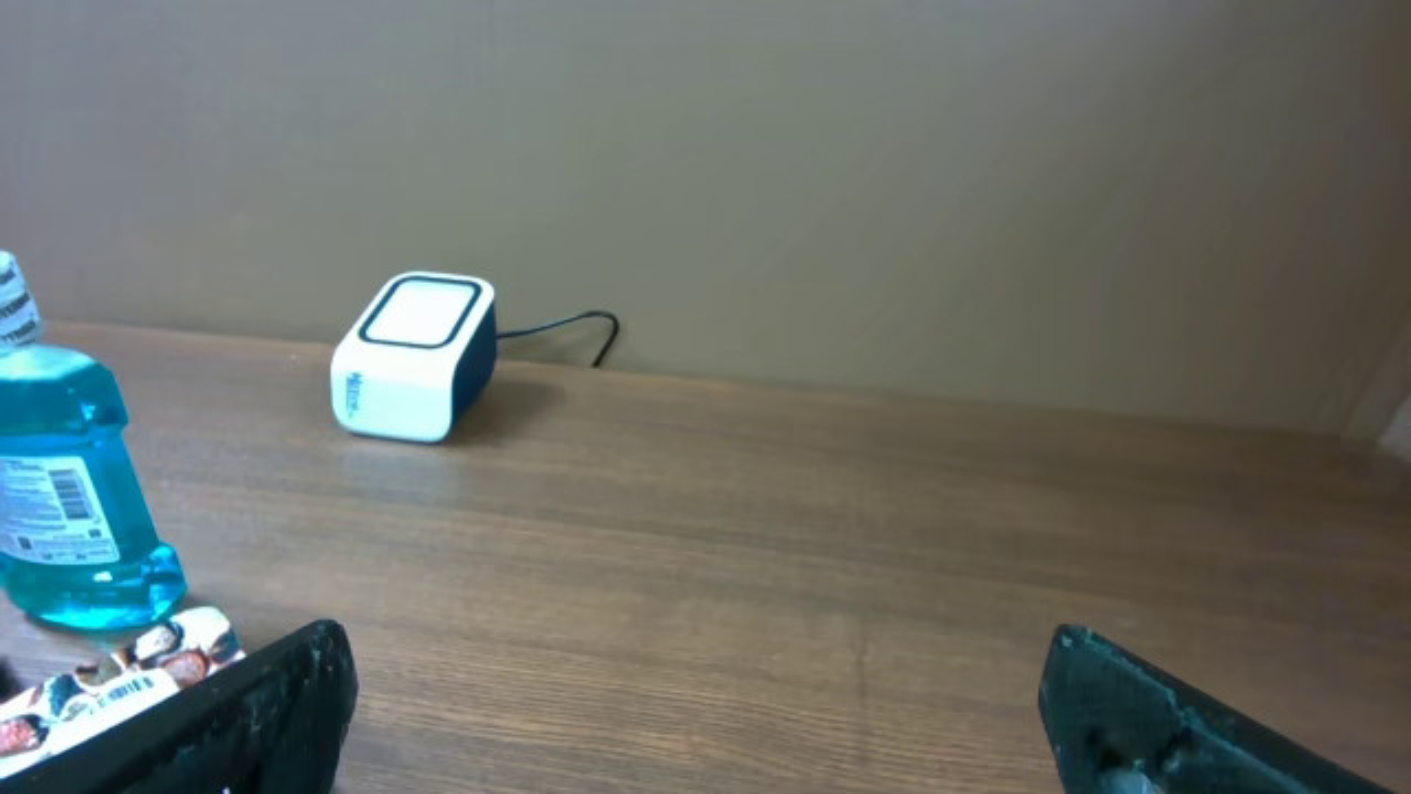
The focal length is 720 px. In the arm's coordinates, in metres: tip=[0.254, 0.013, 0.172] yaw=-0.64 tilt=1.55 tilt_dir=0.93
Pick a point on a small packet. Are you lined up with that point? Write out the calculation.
Small packet: pixel (67, 709)
Spot straight below the gripper: below the image
Offset right in the image ≈ -0.228 m
Offset up in the image ≈ 0.119 m
Image right, in the arm's axes = (cos(yaw), sin(yaw)) = (cos(-0.64), sin(-0.64)) = (0.802, -0.597)
Image up, in the arm's axes = (-sin(yaw), cos(yaw)) = (0.597, 0.802)
Move = offset right × image right + offset up × image up = -0.228 × (0.802, -0.597) + 0.119 × (0.597, 0.802) = (-0.112, 0.232) m
Target = tip + move = (0.254, 0.013) + (-0.112, 0.232) = (0.142, 0.245) m
Distance to move = √((-0.112)² + 0.232²) = 0.258 m
Lined up (within 0.02 m)? 0.258 ≥ 0.02, so no
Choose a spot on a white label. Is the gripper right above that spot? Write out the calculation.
White label: pixel (56, 532)
Spot straight below the gripper: below the image
Offset right in the image ≈ -0.271 m
Offset up in the image ≈ 0.180 m
Image right, in the arm's axes = (cos(yaw), sin(yaw)) = (cos(-0.64), sin(-0.64)) = (0.802, -0.597)
Image up, in the arm's axes = (-sin(yaw), cos(yaw)) = (0.597, 0.802)
Move = offset right × image right + offset up × image up = -0.271 × (0.802, -0.597) + 0.180 × (0.597, 0.802) = (-0.110, 0.306) m
Target = tip + move = (0.254, 0.013) + (-0.110, 0.306) = (0.144, 0.319) m
Distance to move = √((-0.110)² + 0.306²) = 0.325 m
Lined up (within 0.02 m)? 0.325 ≥ 0.02, so no
